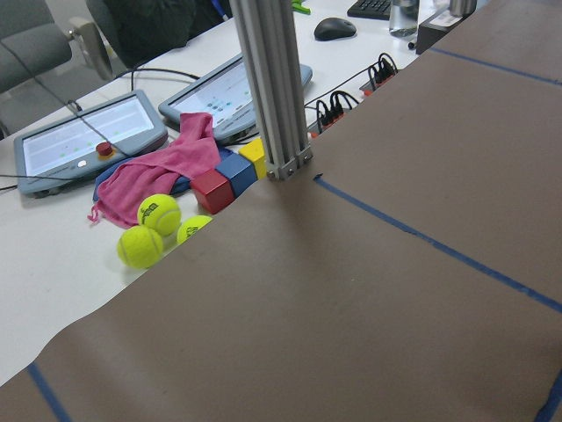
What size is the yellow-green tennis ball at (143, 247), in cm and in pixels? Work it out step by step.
Actual size ≈ 6.4 cm
Edge pixels: (117, 247), (162, 247)
Apparent size = 162 - 117 = 45 px
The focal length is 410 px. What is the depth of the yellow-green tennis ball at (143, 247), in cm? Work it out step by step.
Depth = focal length · actual size / apparent size = 410 · 6.4 / 45 = 58.3 cm
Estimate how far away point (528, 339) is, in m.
0.380
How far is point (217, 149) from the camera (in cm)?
76.8
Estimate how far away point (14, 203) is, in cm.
77.1
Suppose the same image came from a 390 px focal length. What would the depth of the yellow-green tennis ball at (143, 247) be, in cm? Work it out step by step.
Depth = focal length · actual size / apparent size = 390 · 6.4 / 45 = 55.5 cm
